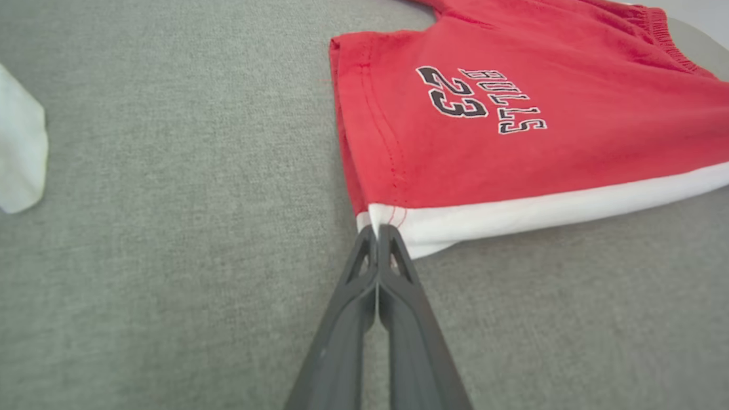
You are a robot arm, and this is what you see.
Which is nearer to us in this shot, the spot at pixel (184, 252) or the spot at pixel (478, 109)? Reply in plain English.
The spot at pixel (184, 252) is closest.
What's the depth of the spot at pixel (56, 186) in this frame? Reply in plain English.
The camera is 11.4cm from the spot at pixel (56, 186).
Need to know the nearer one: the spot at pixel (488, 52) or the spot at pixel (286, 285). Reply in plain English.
The spot at pixel (286, 285), I think.
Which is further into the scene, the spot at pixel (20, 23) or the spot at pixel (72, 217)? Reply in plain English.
Looks like the spot at pixel (20, 23).
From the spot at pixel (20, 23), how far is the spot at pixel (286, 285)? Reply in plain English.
20.8cm or so.
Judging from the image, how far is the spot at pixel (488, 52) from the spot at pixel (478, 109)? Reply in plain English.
That's roughly 6.8cm.
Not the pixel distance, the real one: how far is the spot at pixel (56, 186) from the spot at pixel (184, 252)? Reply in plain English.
I'd say 5.5cm.
